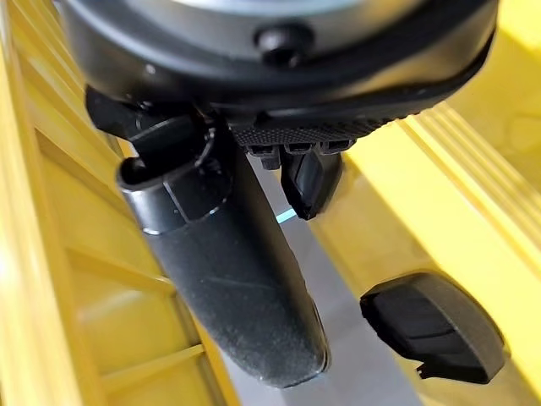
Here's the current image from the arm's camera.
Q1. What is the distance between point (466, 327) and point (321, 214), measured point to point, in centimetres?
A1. 32.0

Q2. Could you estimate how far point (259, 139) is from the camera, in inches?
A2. 2.8

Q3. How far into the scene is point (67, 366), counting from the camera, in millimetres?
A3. 178

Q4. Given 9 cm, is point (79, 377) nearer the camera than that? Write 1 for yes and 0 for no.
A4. 0

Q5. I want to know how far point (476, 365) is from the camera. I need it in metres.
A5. 0.296

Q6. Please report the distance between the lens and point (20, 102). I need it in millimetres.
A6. 269

